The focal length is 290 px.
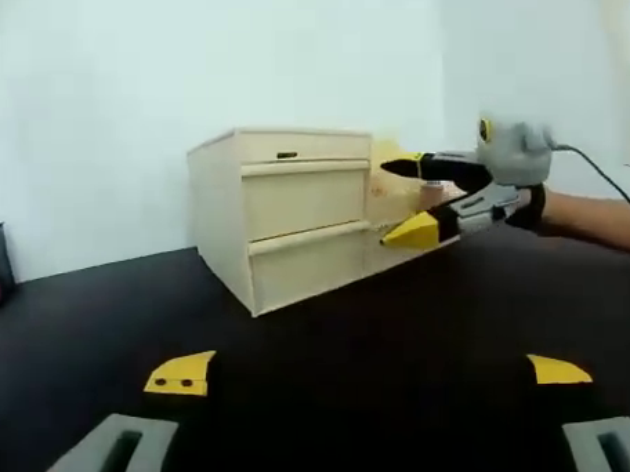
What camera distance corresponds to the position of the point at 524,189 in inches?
8.54

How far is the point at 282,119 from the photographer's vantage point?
1.625 ft

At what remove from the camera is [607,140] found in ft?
1.337

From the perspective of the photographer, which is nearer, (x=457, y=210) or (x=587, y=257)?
(x=457, y=210)

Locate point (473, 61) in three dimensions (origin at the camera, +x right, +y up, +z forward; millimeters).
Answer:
(440, 518, 649)

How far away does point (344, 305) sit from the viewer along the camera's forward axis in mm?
244

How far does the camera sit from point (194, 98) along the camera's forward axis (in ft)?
1.311

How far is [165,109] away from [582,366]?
0.552 m

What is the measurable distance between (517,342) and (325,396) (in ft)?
0.436

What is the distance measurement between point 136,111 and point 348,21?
0.472 m

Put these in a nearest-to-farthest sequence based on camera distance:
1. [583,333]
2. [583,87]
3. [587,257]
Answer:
[583,333], [587,257], [583,87]

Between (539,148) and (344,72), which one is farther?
(344,72)

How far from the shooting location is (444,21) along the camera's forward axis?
26.47 inches

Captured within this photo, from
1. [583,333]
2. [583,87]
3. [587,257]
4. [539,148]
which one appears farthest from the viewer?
[583,87]

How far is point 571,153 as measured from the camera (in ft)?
1.646

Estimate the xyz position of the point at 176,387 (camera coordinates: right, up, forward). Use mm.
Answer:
(-53, -54, 88)

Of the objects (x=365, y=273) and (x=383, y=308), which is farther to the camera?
(x=365, y=273)

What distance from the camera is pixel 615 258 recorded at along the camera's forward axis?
24.0cm

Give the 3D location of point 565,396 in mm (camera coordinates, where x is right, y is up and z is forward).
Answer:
(78, -55, 57)

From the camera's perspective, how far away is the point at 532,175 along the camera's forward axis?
8.20 inches

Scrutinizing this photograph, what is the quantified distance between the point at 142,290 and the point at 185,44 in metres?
0.368

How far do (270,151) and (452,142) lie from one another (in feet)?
2.468

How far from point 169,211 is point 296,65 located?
343 millimetres
